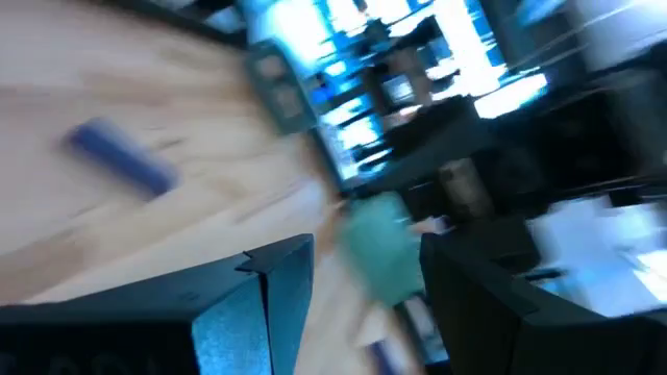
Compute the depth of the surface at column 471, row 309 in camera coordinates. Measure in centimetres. 7.3 cm.
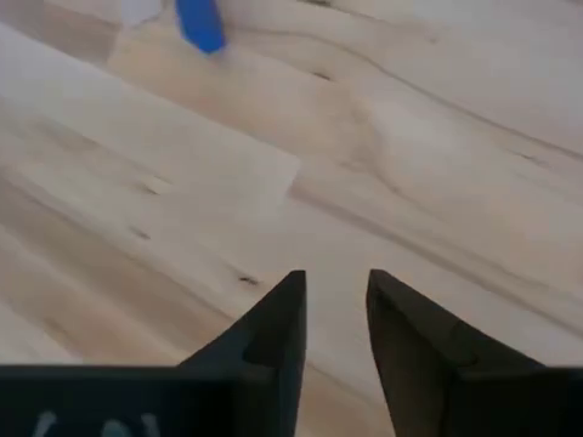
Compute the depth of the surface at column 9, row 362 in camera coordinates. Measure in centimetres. 27.8 cm.
